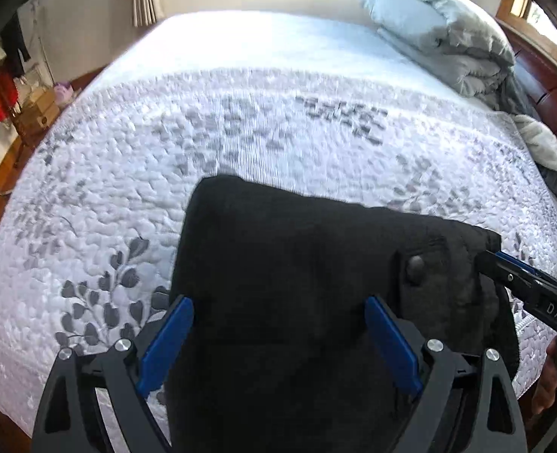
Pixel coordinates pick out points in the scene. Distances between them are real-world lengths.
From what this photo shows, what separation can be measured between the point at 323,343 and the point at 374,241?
0.066m

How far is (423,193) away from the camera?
0.907ft

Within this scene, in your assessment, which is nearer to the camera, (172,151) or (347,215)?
(347,215)

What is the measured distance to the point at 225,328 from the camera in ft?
0.366

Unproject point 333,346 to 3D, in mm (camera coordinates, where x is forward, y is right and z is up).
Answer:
(107, 29, -62)

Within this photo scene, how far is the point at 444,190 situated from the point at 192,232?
347mm

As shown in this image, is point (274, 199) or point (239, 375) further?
point (274, 199)

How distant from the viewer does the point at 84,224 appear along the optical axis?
21.2cm

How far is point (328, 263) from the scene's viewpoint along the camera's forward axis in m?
0.124

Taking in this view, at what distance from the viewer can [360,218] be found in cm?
13.9

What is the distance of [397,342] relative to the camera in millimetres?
75

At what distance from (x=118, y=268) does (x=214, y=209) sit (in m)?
0.145

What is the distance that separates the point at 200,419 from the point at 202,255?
98 mm

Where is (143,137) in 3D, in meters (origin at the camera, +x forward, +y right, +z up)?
(0.290, -0.205, 0.136)

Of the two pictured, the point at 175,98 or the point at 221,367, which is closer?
the point at 221,367

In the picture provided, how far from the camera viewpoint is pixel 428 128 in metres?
0.387

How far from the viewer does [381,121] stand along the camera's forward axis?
36.7 centimetres

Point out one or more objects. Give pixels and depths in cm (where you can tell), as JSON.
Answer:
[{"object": "black pants", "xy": [285, 275], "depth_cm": 12.2}, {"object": "wooden headboard", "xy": [542, 81]}, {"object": "button", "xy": [413, 270], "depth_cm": 12.0}, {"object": "grey folded duvet", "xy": [448, 41]}, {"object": "white quilted cover", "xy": [240, 139], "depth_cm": 29.8}]
